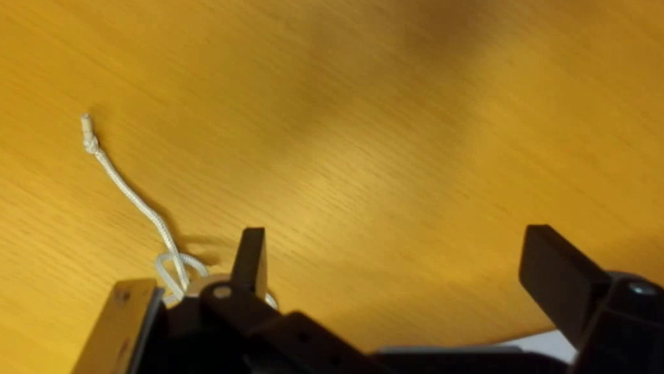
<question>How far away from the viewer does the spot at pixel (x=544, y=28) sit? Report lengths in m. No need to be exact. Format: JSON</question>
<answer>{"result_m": 0.34}</answer>
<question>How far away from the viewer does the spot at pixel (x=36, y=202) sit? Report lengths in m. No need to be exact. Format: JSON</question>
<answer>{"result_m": 0.35}</answer>
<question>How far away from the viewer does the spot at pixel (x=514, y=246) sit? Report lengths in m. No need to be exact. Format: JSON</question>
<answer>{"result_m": 0.37}</answer>
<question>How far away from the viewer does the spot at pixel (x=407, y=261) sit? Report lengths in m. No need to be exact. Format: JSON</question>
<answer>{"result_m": 0.37}</answer>
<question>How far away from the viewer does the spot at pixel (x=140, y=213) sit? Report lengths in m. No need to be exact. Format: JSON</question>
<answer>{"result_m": 0.35}</answer>
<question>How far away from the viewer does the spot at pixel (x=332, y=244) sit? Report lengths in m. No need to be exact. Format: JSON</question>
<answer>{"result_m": 0.36}</answer>
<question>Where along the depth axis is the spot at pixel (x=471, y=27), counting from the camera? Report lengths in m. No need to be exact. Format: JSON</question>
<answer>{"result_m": 0.34}</answer>
